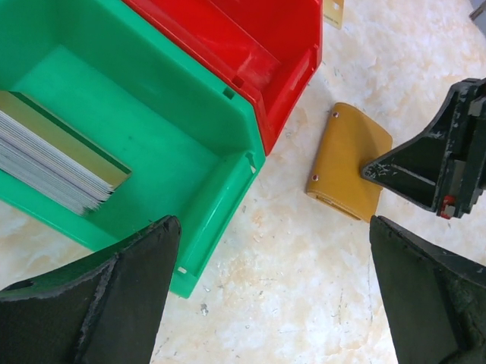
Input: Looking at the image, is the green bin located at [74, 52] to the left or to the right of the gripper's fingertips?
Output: Left
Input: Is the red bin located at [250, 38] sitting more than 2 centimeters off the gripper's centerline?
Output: Yes
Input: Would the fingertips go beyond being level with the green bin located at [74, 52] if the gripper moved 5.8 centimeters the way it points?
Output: No
